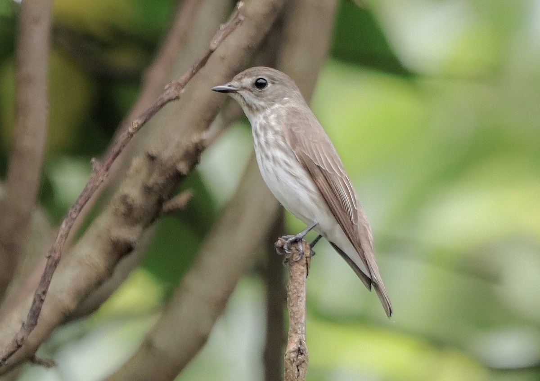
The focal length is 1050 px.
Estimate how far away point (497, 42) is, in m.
0.599
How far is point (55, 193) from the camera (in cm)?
54.2
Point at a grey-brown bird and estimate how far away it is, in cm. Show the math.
Location: (304, 168)
Edge pixels: (246, 71), (391, 315)
Size in pixels = √((391 − 246)² + (315 − 71)²) = 284 px
Actual size ≈ 12.7 cm
Distance from the camera = focal length × actual size / size in pixels = 1050 × 12.7 / 284 = 47.0 cm
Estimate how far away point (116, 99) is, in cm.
54.4
